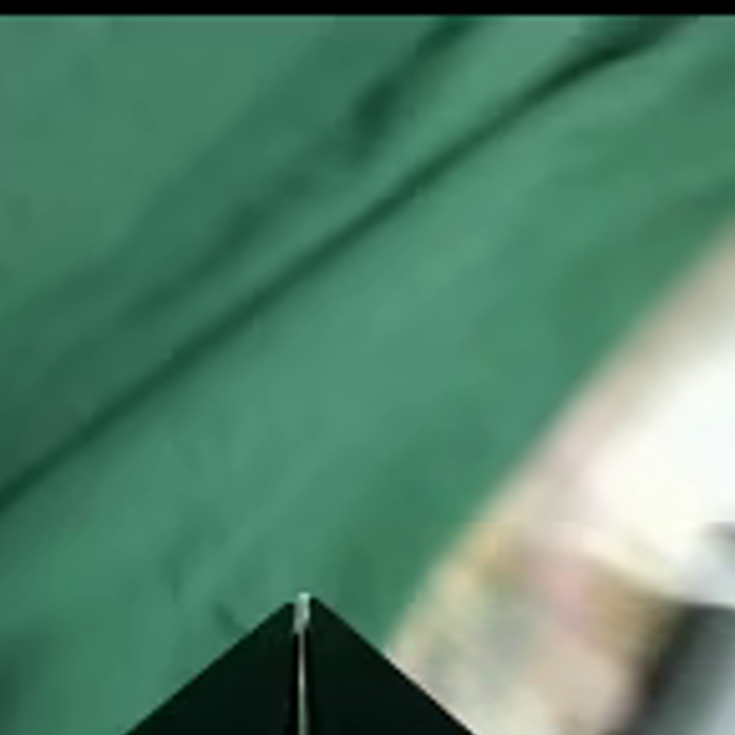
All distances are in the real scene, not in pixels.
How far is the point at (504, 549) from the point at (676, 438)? I get 11.7 centimetres.
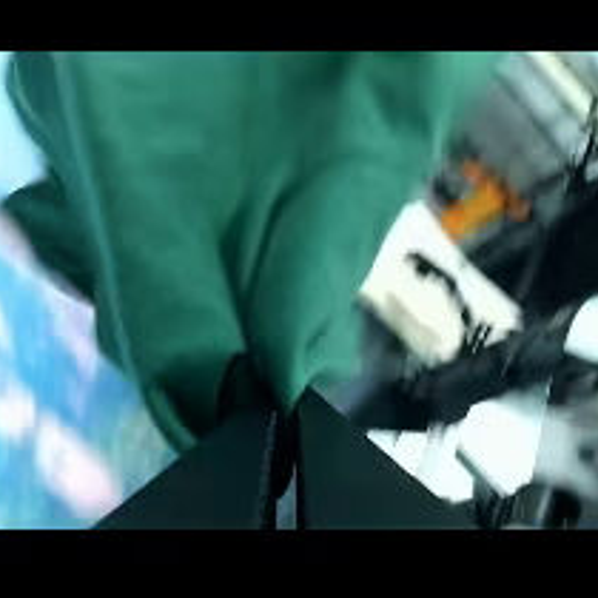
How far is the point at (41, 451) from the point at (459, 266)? I get 66.8 centimetres.
